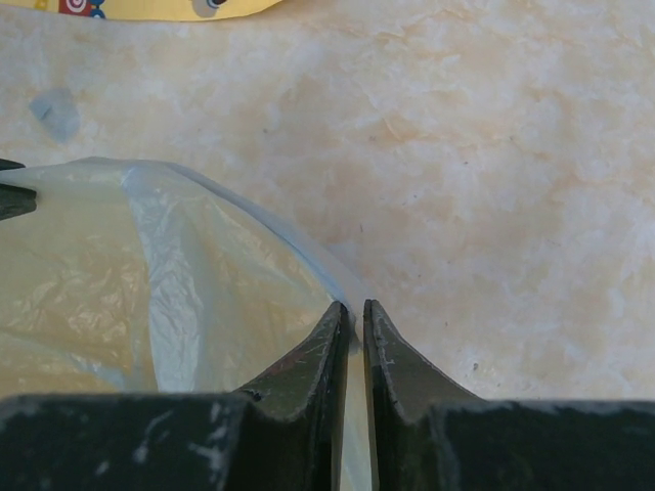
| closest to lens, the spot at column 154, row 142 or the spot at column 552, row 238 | the spot at column 552, row 238 |
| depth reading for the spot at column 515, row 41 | 0.39m |
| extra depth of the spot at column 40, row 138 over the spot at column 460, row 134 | 0.06m |
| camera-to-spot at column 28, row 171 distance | 0.18m |
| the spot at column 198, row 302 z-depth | 0.17m |
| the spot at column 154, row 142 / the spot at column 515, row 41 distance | 0.35m |
